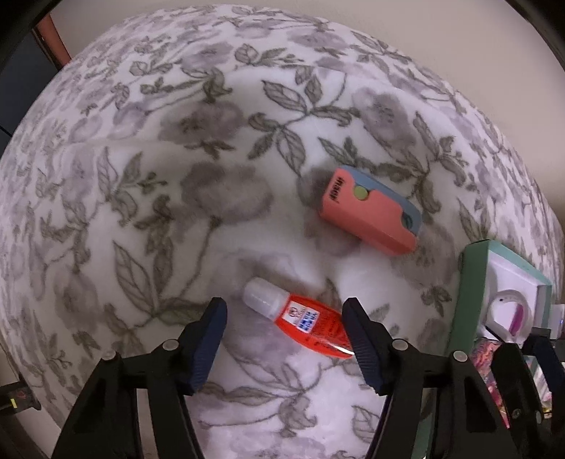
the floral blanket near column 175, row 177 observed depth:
15.0 centimeters
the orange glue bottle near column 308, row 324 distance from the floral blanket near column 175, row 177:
13.6 centimeters
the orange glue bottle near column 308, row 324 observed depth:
11.4 centimeters
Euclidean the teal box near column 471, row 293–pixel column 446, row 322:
3.2 centimeters
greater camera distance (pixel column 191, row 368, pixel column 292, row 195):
pixel column 292, row 195
